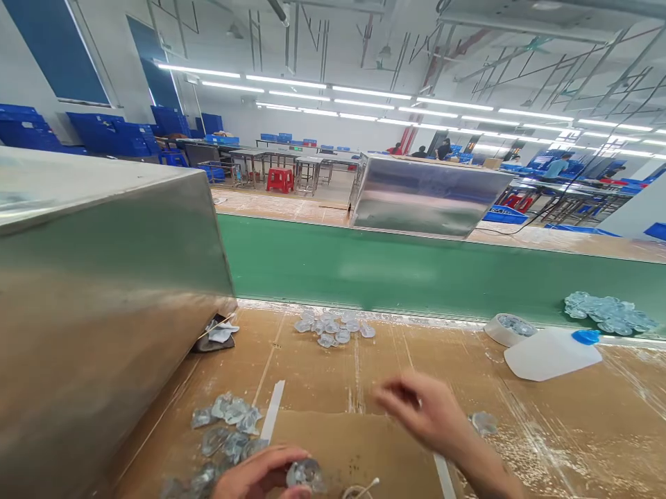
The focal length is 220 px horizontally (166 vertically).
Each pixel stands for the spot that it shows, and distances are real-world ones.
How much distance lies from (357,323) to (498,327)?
32.8 centimetres

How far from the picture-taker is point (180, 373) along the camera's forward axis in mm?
368

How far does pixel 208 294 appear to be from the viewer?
0.365m

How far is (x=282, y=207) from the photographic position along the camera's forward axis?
1.203 meters

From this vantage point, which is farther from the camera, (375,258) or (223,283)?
(375,258)

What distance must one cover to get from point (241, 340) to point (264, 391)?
4.91 inches

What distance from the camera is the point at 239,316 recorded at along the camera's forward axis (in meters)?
0.490

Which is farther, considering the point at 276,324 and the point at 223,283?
the point at 276,324

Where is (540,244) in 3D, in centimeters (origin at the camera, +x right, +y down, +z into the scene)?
(110.1, -3.6, 116.9)

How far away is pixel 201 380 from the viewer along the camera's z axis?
364 millimetres

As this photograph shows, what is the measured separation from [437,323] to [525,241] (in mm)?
1045

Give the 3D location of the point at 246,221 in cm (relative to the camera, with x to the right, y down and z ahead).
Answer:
(-45.5, -19.8, 113.7)

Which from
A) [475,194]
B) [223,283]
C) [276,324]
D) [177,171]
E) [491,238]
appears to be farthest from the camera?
[491,238]

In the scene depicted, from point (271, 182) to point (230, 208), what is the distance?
3238mm

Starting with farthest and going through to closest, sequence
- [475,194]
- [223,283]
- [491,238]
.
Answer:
[491,238] → [475,194] → [223,283]

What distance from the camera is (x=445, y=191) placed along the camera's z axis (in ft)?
3.104

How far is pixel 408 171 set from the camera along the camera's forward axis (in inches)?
34.32

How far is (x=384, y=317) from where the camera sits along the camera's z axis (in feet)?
1.775

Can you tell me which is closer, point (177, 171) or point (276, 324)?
point (177, 171)

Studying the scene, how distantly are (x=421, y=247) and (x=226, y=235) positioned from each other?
1.086 meters

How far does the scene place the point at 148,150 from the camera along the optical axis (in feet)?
17.278

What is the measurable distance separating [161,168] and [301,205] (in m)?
1.007

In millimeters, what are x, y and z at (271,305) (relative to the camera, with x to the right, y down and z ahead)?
(-152, 186, 535)
